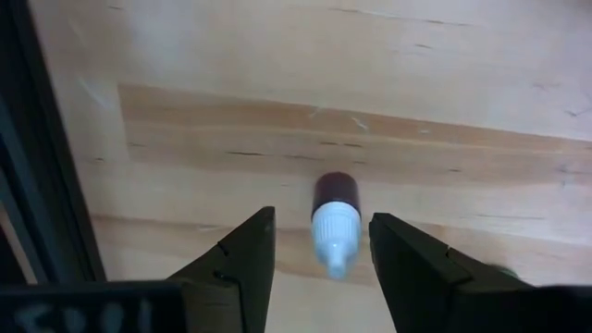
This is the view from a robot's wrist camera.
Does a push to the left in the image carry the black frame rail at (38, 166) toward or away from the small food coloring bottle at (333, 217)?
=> away from
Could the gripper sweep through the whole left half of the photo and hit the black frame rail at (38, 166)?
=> yes
